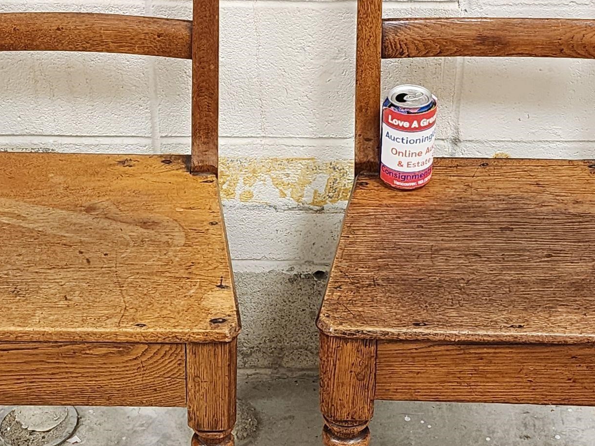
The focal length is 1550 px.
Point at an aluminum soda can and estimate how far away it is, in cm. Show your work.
Position in the image: (407, 136)
Endpoints: (404, 189), (411, 84)
Apparent size = √((411 - 404)² + (189 - 84)²) = 105 px
Real size ≈ 11.7 cm
Distance from the camera = focal length × real size / apparent size = 1550 × 11.7 / 105 = 172.7 cm
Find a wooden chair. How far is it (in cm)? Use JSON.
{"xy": [46, 220], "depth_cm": 170.2}
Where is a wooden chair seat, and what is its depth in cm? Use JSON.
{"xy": [523, 260], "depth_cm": 163.6}
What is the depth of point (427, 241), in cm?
166.9
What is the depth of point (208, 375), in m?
1.56
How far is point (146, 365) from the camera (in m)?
1.56
